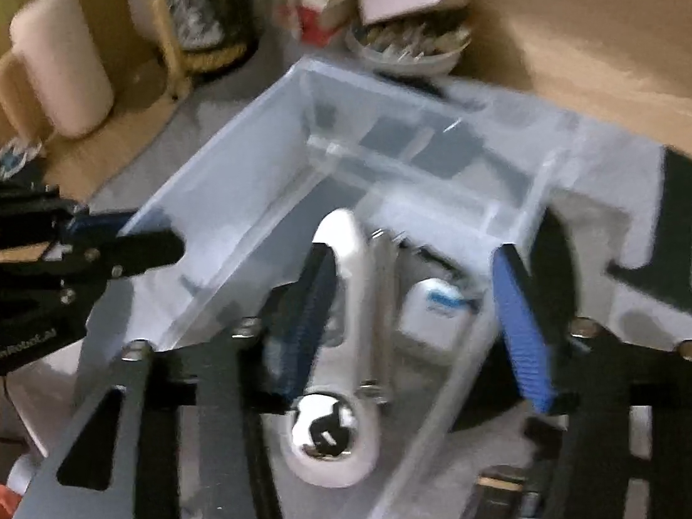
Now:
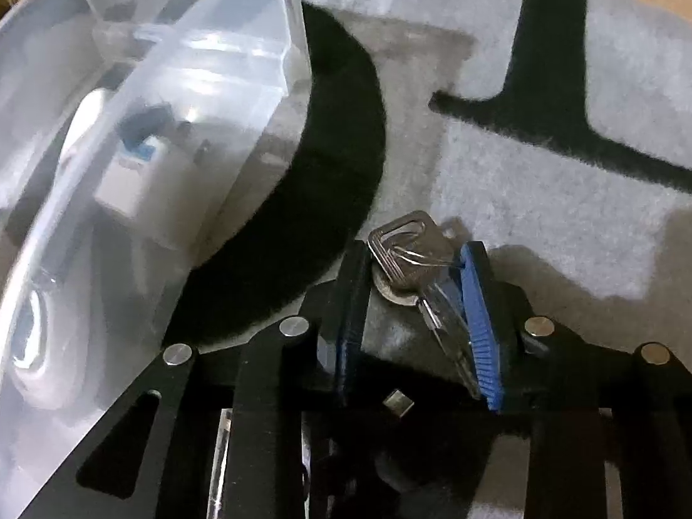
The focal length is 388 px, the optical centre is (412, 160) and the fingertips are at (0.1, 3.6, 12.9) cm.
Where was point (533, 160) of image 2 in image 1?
[662, 314]
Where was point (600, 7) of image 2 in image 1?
out of view
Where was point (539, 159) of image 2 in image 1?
[665, 314]
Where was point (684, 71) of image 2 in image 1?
out of view
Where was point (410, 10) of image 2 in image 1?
[590, 187]
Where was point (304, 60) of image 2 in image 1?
[533, 231]
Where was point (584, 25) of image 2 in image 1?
out of view
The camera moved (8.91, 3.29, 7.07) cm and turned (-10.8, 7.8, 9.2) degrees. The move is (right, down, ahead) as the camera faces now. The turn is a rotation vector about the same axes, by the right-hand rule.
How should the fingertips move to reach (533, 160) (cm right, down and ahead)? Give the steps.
Same point in image 1: (662, 314)
Lens distortion: too large to triangulate
Depth by eye ≈ 15.5 cm
Right of the camera ≈ 5.0 cm
Down from the camera ≈ 0.0 cm
From the fingertips = (right, down, depth) - fingertips = (5.0, 0.0, 15.5) - (0.1, 3.6, 12.9) = (4.9, -3.6, 2.6) cm
Would the fingertips close on that exact spot? no
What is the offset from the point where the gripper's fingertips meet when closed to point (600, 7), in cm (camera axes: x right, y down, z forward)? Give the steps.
Same point in image 1: out of view, so can't triangulate
Depth by eye ≈ 20.7 cm
Right of the camera ≈ 11.6 cm
Down from the camera ≈ -9.5 cm
From the fingertips = (right, down, depth) - fingertips = (11.6, -9.5, 20.7) - (0.1, 3.6, 12.9) = (11.5, -13.1, 7.8) cm
Would the fingertips close on that exact spot? no
